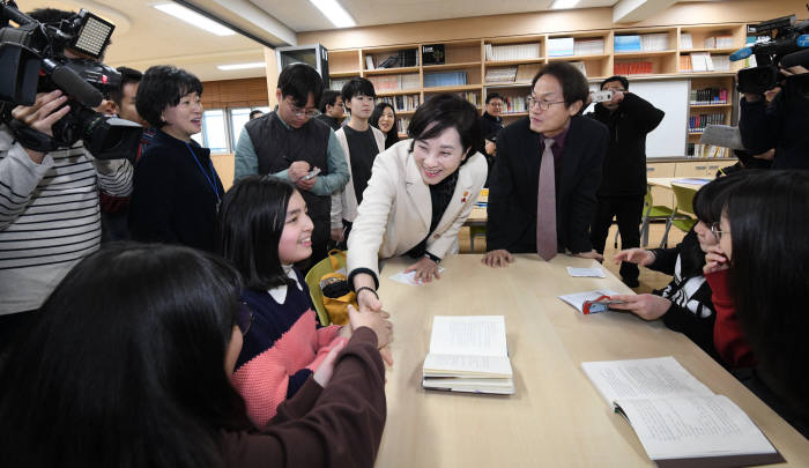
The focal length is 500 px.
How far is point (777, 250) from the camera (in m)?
1.057
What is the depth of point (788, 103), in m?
2.284
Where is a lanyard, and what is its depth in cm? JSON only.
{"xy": [206, 175], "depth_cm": 198.2}
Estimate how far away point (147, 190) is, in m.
1.792
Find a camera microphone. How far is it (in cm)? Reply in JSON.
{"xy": [73, 83], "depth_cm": 131.1}
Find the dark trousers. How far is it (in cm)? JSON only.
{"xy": [625, 227], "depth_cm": 353.8}
